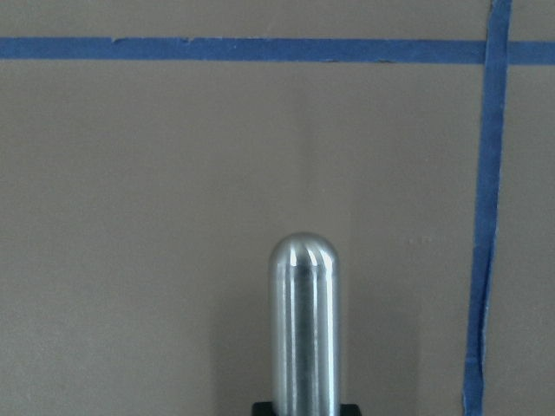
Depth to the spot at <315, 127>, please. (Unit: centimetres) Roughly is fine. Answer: About 18 centimetres.
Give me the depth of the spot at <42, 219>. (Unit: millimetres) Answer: Around 189 millimetres.
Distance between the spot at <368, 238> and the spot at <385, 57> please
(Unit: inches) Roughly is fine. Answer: Around 3 inches.
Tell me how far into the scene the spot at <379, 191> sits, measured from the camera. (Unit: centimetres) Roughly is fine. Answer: I'd estimate 18 centimetres.
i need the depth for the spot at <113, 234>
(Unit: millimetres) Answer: Maybe 188 millimetres.
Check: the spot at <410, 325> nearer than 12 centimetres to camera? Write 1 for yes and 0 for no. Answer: 0
